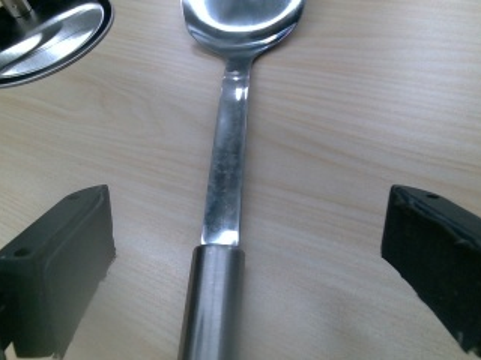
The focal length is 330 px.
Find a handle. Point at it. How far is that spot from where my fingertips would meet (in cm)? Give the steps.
Where the fingertips would meet: at (244, 198), depth ≈ 11.2 cm
Handle: at (214, 297), depth ≈ 12.3 cm
Ahead = object depth - fingertip depth = 12.3 - 11.2 = 1.1 cm
Right of the fingertips ≈ -1.1 cm
Down from the fingertips ≈ 3.8 cm
Distance = sqrt(ahead^2 + right^2 + down^2) = sqrt(1.1^2 + (-1.1)^2 + 3.8^2) = 4.1 cm
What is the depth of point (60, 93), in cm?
23.6
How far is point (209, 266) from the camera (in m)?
0.14
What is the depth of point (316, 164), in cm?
17.2
